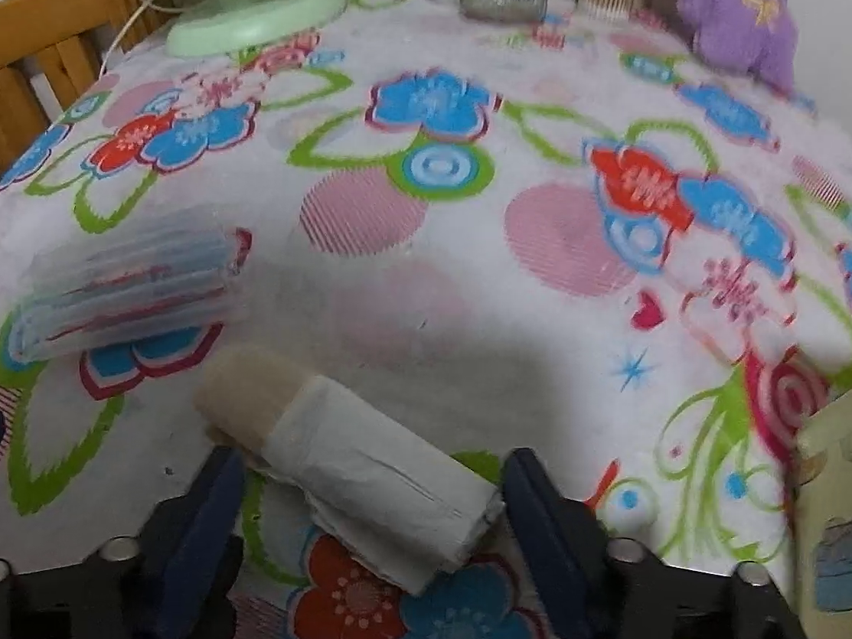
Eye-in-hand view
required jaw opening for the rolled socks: 3.1 cm
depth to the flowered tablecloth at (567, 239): 17.4 cm
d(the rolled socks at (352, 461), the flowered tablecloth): 12.3 cm
